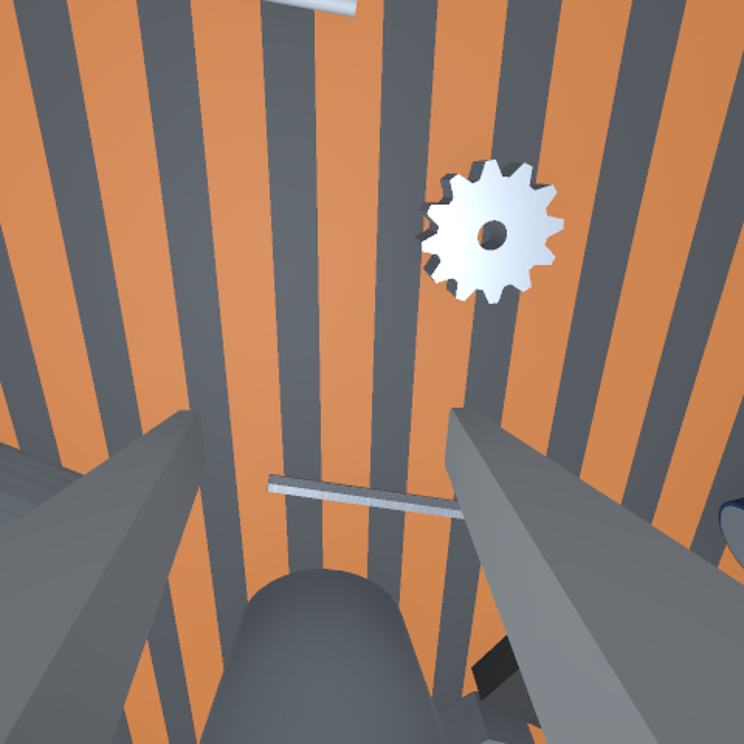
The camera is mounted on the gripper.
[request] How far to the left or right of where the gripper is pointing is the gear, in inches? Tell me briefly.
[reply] Something like 1.6 in right.
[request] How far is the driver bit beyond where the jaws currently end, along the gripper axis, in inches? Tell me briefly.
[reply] Looks like 0.4 in.
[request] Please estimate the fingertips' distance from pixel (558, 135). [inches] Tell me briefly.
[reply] 3.5 in.
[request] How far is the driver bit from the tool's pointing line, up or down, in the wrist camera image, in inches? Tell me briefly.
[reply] Offset is 1.0 in down.
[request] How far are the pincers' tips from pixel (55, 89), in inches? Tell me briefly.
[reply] Something like 3.9 in.
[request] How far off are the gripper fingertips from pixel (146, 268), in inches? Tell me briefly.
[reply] Around 2.4 in, I'd say.
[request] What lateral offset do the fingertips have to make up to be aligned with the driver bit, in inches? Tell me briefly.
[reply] Something like 0.5 in right.
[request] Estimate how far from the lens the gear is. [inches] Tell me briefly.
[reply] About 4.3 in.
